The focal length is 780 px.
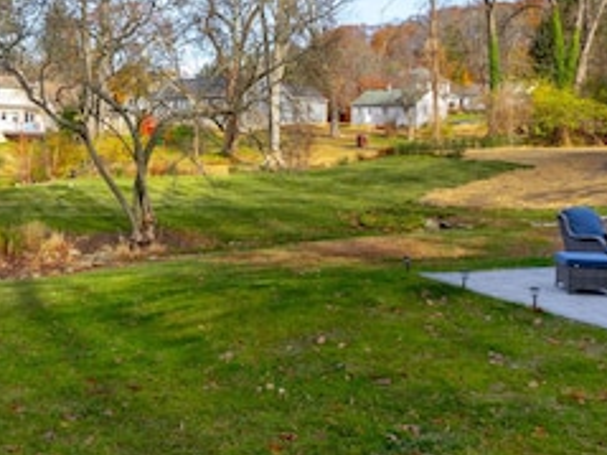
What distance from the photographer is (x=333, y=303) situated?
343 inches

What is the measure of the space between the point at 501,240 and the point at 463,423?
10830 millimetres

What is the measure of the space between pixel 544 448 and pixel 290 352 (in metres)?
2.46

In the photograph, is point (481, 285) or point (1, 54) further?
point (1, 54)

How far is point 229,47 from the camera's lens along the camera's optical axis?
108 ft

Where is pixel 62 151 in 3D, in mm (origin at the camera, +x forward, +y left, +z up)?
(31970, 10320, 3231)

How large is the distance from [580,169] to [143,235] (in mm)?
19464

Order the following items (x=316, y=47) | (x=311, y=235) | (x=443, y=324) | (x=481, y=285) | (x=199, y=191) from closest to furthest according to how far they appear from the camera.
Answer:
(x=443, y=324) < (x=481, y=285) < (x=311, y=235) < (x=199, y=191) < (x=316, y=47)

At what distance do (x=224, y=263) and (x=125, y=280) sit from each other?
7.44 ft

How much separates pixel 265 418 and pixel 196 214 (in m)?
14.7

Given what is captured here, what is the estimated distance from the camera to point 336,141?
50200 millimetres

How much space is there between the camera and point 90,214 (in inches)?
762

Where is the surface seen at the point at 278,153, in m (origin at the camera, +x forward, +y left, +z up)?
(35.30, 1.26, 3.36)

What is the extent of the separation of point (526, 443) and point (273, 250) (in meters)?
9.81

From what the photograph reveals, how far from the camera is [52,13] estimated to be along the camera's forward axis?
15.4 m

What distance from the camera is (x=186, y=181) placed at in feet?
93.9

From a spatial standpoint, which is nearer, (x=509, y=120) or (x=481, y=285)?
(x=481, y=285)

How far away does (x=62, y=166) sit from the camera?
3176 centimetres

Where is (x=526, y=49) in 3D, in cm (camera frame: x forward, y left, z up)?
(5343, -1413, 1174)

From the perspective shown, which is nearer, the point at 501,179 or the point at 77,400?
the point at 77,400

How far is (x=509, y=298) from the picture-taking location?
9163 millimetres

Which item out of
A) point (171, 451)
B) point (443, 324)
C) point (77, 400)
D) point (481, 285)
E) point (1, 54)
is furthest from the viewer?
point (1, 54)

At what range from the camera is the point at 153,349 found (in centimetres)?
727
